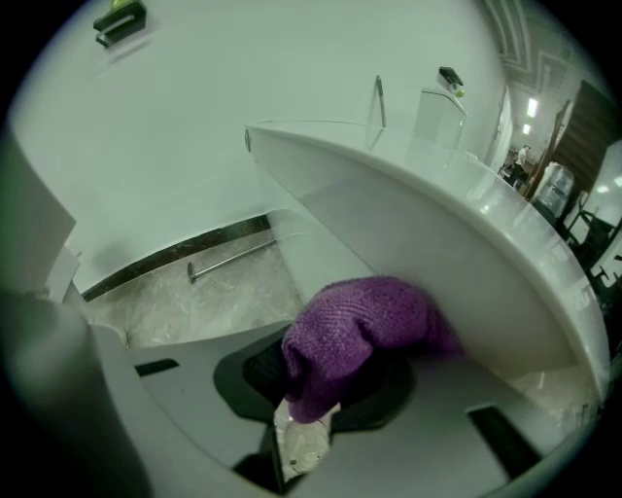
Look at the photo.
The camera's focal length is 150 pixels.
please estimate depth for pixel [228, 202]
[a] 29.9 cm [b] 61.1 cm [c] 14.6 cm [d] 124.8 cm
[b]

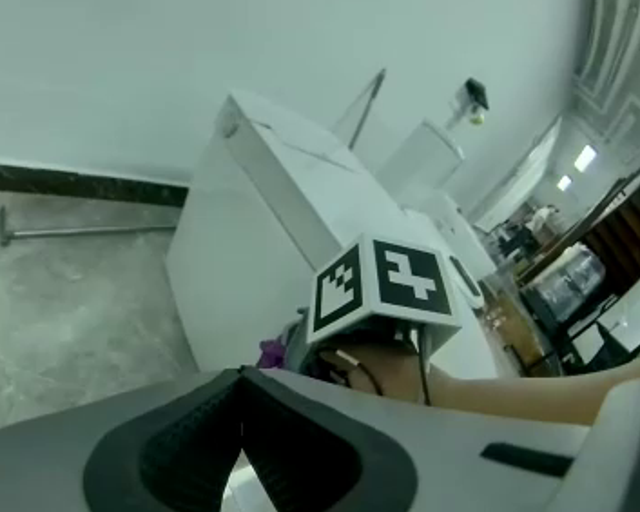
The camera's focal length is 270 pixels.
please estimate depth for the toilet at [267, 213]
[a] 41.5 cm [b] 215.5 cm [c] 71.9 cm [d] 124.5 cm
[a]

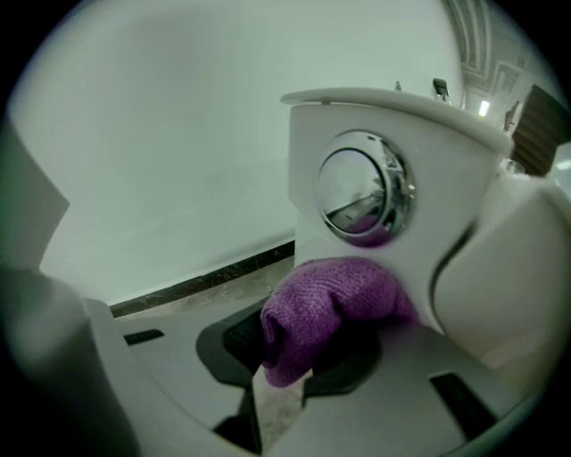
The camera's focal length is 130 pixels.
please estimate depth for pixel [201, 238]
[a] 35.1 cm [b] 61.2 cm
[a]

